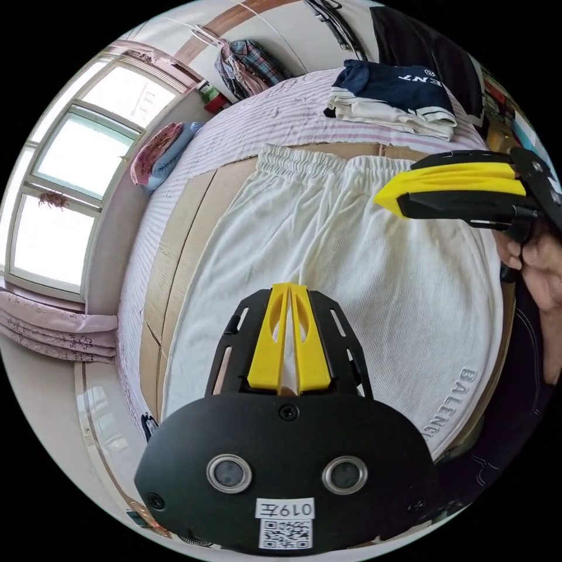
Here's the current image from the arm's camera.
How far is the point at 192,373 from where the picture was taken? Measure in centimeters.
Roughly 36.9 cm from the viewpoint.
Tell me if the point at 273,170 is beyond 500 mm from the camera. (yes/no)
No
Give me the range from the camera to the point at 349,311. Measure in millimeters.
That's 189 mm.
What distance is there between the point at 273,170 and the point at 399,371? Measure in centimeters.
Straight line: 39.9 cm.
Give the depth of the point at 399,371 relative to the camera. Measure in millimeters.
Roughly 156 mm from the viewpoint.
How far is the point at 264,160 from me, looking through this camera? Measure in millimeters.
Somewhere near 292 mm.
